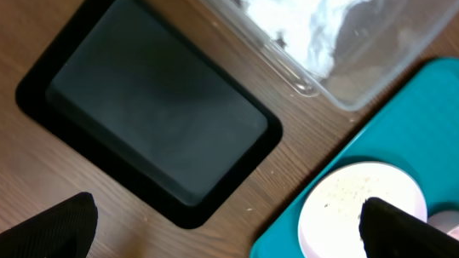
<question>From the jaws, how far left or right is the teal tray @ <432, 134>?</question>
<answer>28.8 cm to the right.</answer>
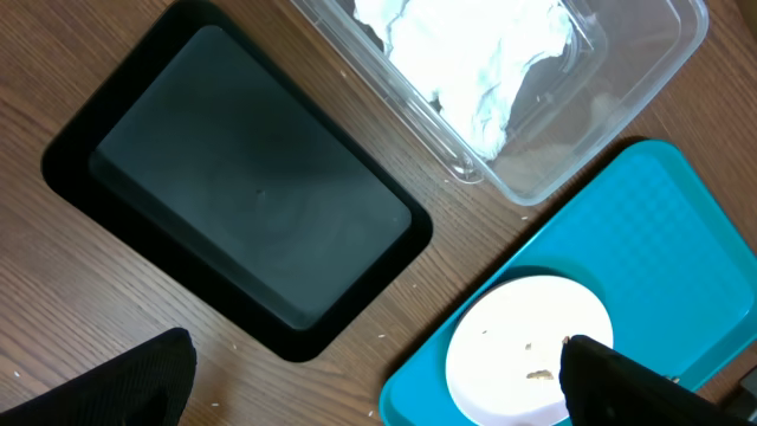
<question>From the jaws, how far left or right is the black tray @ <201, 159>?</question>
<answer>15.6 cm to the left.</answer>
